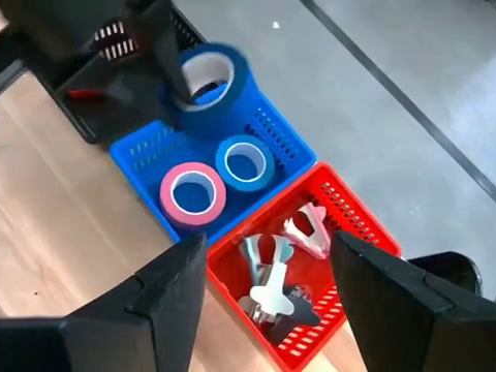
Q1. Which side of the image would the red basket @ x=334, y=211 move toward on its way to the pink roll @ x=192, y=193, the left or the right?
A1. Left

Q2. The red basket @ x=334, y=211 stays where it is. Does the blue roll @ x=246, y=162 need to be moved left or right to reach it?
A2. Right

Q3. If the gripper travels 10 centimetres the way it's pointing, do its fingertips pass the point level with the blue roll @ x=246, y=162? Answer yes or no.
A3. No

